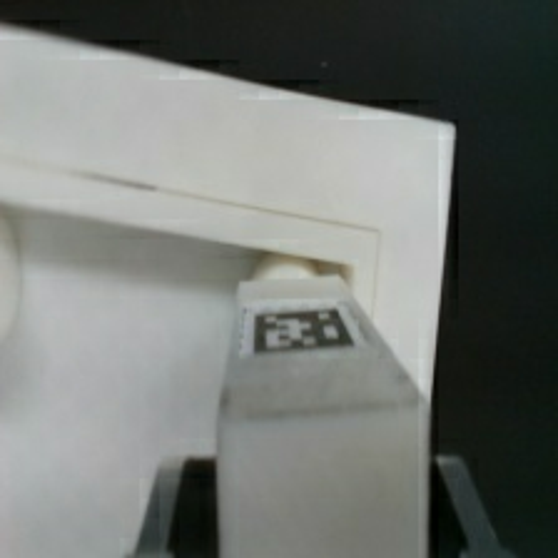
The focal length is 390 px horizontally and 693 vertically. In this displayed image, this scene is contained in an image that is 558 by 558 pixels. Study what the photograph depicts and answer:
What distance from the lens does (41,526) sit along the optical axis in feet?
0.51

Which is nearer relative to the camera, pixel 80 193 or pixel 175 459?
pixel 80 193

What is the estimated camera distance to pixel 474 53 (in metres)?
0.14

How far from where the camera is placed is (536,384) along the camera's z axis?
0.16m

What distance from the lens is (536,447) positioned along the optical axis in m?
0.16

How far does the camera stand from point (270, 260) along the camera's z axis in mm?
129

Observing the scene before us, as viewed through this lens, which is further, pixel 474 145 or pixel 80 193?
pixel 474 145

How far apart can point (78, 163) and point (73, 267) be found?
0.04 metres

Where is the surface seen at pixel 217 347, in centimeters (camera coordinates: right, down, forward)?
(-2.5, 1.6, 15.1)

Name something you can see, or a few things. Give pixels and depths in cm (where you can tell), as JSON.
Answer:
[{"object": "leg", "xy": [300, 374]}, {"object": "slab", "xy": [150, 175], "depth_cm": 11.9}]

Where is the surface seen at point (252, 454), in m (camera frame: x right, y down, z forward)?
(-0.005, 0.015, 0.059)

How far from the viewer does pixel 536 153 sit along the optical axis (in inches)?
5.87

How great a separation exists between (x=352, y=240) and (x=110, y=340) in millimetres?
93

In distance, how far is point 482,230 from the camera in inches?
5.96

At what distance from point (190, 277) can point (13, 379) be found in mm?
71

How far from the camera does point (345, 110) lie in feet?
0.39
